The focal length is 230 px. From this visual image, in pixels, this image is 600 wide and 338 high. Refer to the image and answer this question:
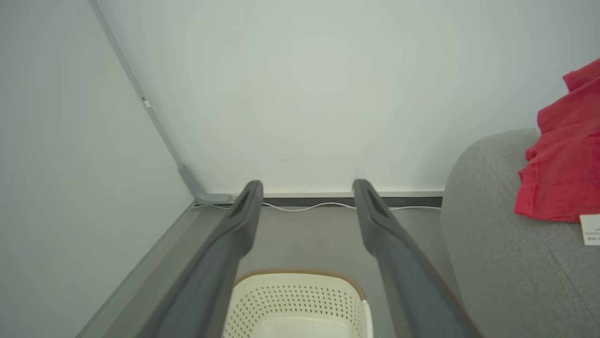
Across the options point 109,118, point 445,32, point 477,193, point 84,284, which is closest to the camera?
point 477,193

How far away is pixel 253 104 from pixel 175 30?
271 mm

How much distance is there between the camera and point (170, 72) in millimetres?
664

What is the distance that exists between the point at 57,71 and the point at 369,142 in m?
0.783

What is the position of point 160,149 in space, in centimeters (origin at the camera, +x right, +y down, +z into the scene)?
(-46.2, -6.0, 75.7)

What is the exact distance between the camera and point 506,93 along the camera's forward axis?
0.498m

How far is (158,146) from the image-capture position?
29.71 inches

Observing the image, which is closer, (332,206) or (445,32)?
(445,32)

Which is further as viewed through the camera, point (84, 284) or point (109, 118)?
point (109, 118)

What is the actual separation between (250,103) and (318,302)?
1.745ft

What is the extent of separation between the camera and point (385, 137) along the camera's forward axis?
0.624m

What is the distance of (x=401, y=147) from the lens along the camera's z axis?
62.9cm

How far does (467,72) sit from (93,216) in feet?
3.102

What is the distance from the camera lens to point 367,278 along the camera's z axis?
0.552 m

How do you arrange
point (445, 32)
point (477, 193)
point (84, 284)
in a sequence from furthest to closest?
1. point (84, 284)
2. point (445, 32)
3. point (477, 193)

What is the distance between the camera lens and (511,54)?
458 millimetres

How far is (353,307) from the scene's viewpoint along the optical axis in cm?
43.4

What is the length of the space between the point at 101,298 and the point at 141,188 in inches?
11.75

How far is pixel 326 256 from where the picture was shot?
2.060ft

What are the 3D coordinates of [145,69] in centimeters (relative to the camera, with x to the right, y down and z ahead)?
(-46.2, -29.0, 67.7)

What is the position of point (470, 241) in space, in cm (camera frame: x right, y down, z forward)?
(26.2, 11.5, 35.2)
